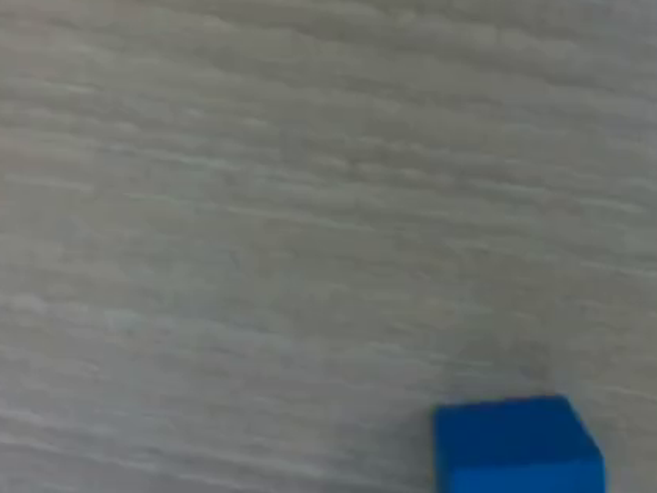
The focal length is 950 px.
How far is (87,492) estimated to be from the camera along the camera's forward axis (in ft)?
0.595

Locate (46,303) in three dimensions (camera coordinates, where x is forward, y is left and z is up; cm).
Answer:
(17.2, 5.1, -1.0)

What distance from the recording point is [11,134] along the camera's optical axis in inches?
6.48

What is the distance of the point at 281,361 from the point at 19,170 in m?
0.057

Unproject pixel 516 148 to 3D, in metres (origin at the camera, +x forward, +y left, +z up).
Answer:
(0.168, -0.033, 0.017)

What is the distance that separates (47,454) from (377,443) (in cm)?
6.1

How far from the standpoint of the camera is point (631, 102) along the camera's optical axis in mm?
167

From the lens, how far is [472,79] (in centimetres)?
16.5

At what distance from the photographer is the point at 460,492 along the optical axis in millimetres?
157

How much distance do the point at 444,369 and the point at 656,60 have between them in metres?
0.066

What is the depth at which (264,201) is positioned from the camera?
0.169m

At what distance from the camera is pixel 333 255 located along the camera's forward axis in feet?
0.564

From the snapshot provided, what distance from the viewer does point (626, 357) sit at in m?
0.179

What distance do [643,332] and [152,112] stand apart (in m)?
0.097

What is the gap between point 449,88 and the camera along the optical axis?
0.542ft

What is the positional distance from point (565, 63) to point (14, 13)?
3.67 inches

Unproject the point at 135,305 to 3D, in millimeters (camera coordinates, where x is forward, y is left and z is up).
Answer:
(173, 35, -11)

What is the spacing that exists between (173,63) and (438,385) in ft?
0.247
